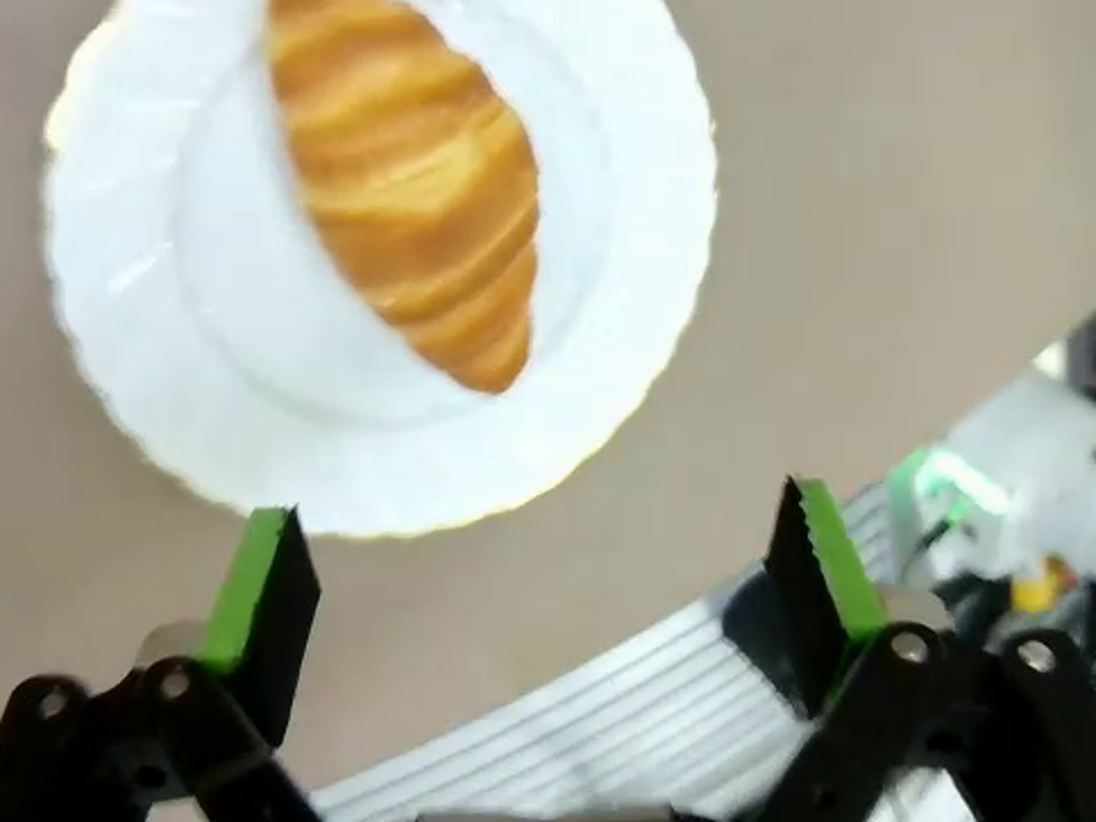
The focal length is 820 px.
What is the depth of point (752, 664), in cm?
58.7
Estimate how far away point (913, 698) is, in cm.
8.2
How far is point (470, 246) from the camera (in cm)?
23.3
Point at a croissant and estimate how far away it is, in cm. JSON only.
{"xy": [402, 169], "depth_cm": 22.1}
